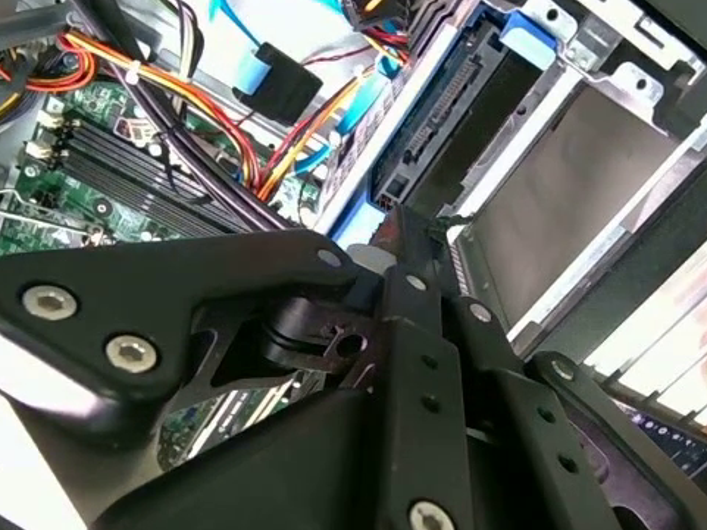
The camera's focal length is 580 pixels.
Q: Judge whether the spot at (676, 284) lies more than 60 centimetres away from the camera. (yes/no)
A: No.
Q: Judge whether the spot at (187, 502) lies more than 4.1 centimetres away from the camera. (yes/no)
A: Yes.
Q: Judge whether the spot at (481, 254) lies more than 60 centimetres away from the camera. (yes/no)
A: No.
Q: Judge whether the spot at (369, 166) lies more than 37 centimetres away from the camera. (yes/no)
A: No.
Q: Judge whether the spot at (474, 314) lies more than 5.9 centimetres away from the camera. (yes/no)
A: Yes.
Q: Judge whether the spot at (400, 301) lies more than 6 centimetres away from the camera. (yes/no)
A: Yes.
